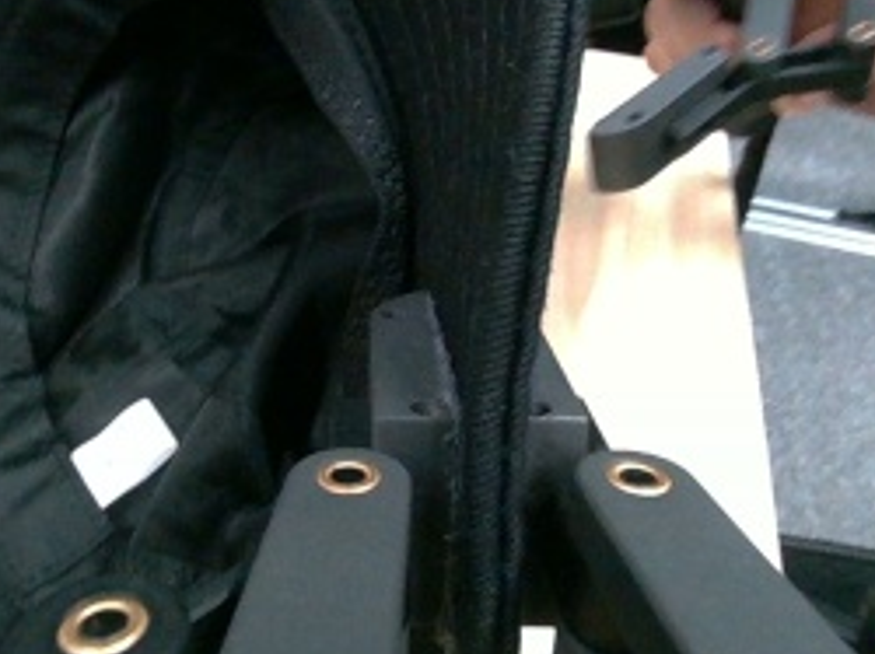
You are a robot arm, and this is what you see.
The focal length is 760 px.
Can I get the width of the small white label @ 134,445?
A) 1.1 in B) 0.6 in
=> A
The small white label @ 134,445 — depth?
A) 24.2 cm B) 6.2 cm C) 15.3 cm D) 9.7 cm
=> A
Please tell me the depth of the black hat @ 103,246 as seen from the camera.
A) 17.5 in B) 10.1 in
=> B
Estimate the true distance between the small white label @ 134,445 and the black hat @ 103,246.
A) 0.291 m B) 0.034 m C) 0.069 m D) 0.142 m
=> C
